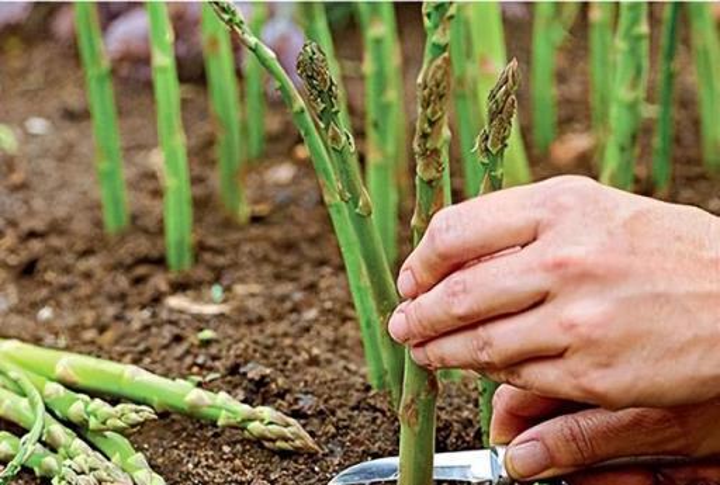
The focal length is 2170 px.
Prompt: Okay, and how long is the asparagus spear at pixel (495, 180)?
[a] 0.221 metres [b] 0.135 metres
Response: b

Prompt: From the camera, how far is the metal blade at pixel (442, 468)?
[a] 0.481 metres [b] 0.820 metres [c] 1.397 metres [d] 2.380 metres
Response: b

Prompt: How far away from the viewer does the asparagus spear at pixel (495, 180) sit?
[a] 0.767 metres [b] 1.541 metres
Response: a

